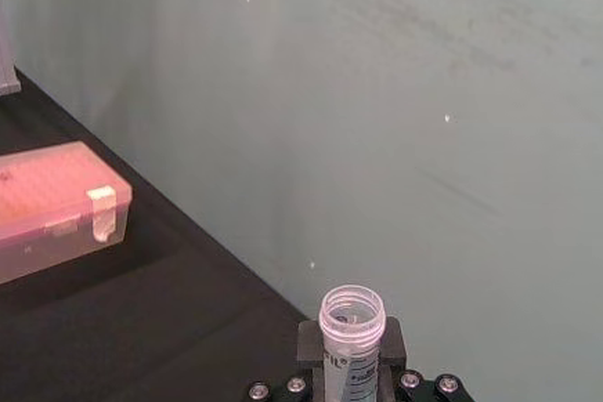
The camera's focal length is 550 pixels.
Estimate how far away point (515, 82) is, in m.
0.641
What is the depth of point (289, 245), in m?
0.954
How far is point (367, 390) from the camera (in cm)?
14.8
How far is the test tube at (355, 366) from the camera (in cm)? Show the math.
Real size ≈ 1.4 cm
Endpoints: (324, 366), (376, 366)
Size in pixels = 376 − 324 = 52 px
Depth = focal length × real size / size in pixels = 550 × 1.4 / 52 = 14.8 cm
